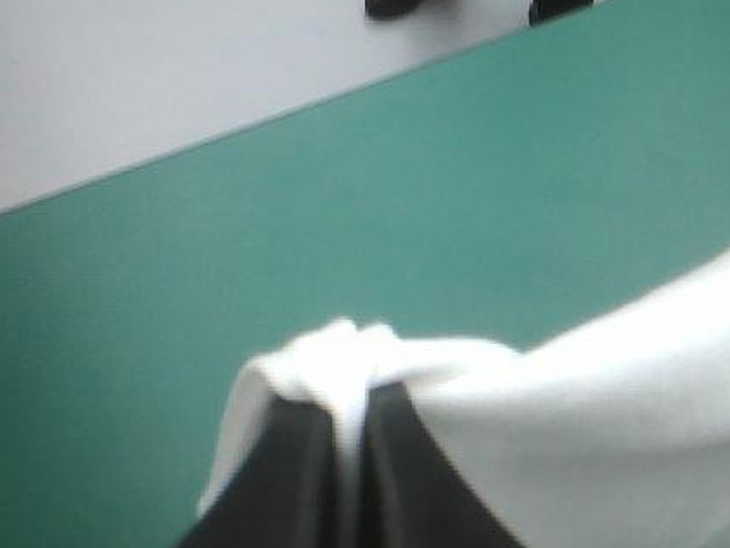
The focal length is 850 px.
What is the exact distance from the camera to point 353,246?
1.960ft

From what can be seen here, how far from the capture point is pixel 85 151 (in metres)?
1.751

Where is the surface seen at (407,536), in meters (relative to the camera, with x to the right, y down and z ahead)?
(0.004, 0.024, 0.080)

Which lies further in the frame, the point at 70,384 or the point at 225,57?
the point at 225,57

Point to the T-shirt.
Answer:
(696, 431)

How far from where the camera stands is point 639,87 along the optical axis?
689 mm

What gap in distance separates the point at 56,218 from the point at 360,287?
0.226 m

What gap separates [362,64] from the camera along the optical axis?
1903 mm

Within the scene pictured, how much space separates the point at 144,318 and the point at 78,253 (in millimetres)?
75

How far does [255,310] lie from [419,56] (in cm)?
146.0

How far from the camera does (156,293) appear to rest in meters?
0.575

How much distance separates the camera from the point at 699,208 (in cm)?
61.8

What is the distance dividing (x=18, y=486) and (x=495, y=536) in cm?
48.1

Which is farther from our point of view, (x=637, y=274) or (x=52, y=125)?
(x=52, y=125)

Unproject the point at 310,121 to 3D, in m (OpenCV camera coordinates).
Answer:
(-0.043, -0.120, 0.663)

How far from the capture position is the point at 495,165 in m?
0.640

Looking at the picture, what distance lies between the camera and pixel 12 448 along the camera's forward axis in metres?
0.514
